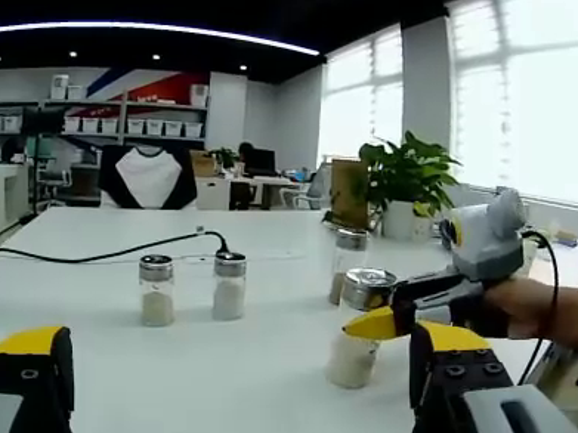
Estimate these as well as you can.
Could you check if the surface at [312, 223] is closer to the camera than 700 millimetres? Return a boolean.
false
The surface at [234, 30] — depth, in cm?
approx. 345.9 centimetres
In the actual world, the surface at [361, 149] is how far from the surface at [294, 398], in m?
approx. 0.982 metres
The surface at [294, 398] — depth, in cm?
approx. 27.1 centimetres
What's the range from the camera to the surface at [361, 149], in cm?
approx. 111.8 centimetres
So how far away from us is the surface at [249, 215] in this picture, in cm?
approx. 123.4 centimetres
